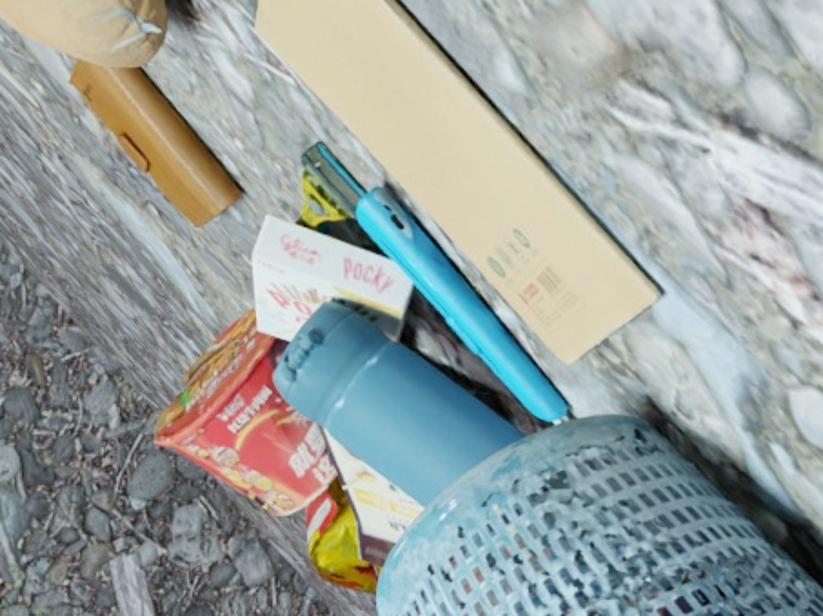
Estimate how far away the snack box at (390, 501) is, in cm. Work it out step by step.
Edges: (311, 558), (481, 397)
Physical size across the line of sight ≈ 13.7 cm
Size in the image = √((481 − 311)² + (558 − 397)²) = 234 px
Focal length ≈ 1670 px
Depth = focal length × physical size ÷ size in the image = 1670 × 13.7 ÷ 234 = 97.8 cm
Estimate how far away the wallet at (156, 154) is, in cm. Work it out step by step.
Edges: (83, 61), (215, 218)
Physical size across the line of sight ≈ 13.2 cm
Size in the image = √((215 − 83)² + (218 − 61)²) = 205 px
Depth = focal length × physical size ÷ size in the image = 1670 × 13.2 ÷ 205 = 107.5 cm
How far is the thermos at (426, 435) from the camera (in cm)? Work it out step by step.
Edges: (306, 319), (501, 468)
Physical size across the line of sight ≈ 12.7 cm
Size in the image = √((501 − 306)² + (468 − 319)²) = 245 px
Depth = focal length × physical size ÷ size in the image = 1670 × 12.7 ÷ 245 = 86.6 cm
